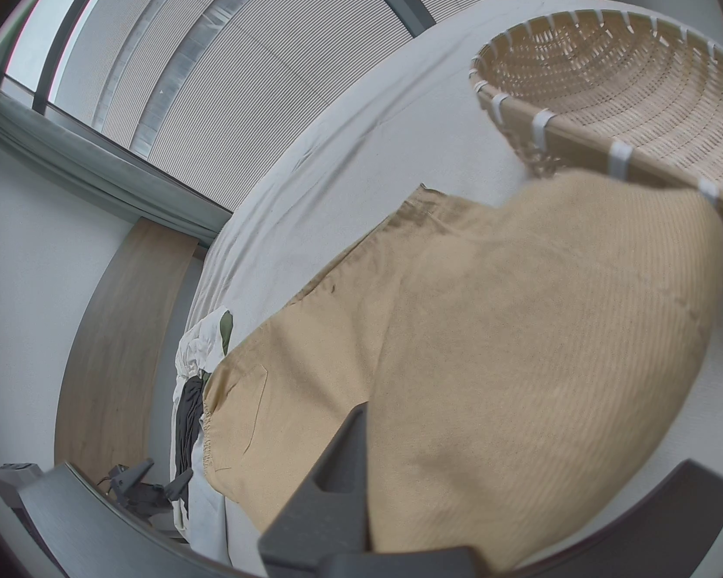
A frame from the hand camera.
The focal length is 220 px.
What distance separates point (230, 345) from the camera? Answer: About 16.5 inches
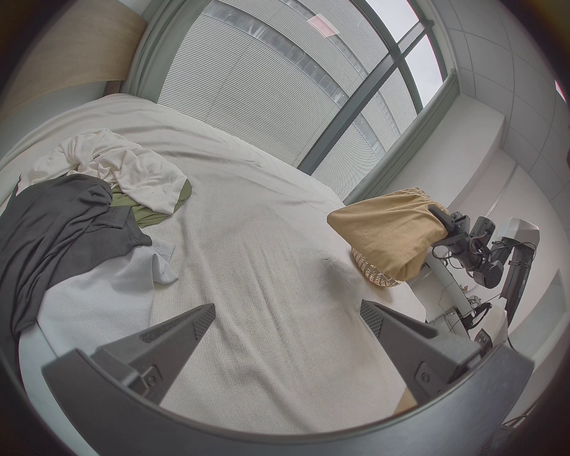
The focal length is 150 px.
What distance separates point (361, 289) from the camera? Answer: About 16.9 inches
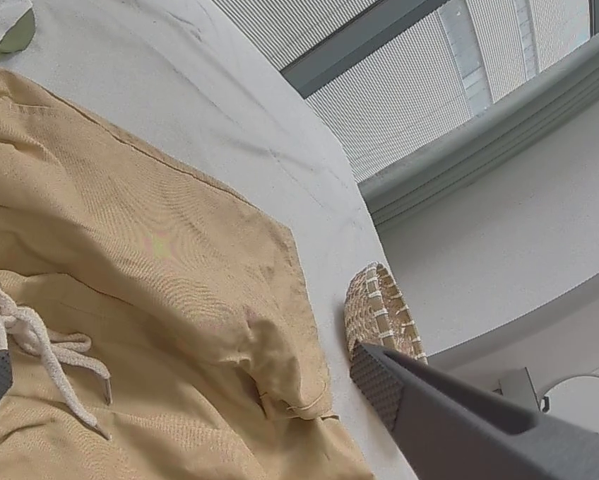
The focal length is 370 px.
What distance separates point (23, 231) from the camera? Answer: About 5.9 inches
